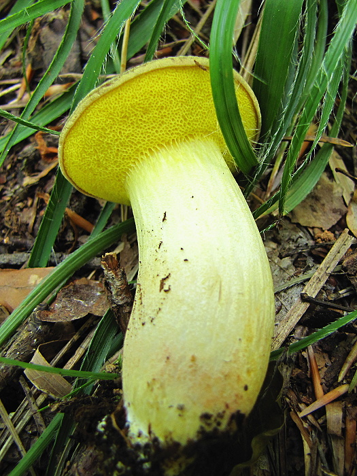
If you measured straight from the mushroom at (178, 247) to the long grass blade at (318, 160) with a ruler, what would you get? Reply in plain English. roughly 6.3 centimeters
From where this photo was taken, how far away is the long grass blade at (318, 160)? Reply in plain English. Estimated at 13.3 centimeters.
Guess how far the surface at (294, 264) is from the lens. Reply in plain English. Around 12.8 centimeters.
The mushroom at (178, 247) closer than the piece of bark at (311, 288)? yes
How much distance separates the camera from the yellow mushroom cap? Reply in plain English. Estimated at 10.5 centimeters.
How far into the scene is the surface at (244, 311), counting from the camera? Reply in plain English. It's roughly 9.4 centimeters from the lens.
